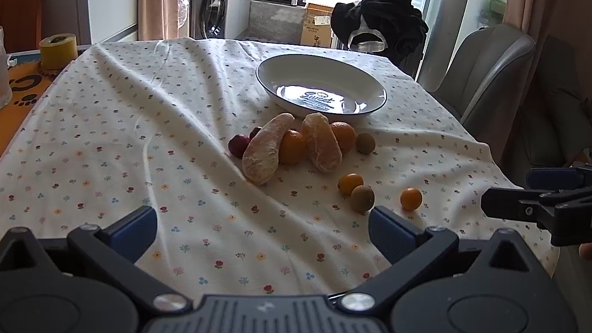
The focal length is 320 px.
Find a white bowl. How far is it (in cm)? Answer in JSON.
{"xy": [321, 87], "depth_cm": 53.3}
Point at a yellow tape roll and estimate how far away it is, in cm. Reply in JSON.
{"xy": [57, 51], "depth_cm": 50.4}
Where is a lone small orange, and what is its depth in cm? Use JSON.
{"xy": [411, 198], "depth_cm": 31.6}
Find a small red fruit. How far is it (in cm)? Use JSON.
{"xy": [238, 145], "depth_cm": 36.0}
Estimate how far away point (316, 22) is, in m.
2.558
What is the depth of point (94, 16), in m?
0.973
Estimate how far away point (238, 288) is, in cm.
23.1
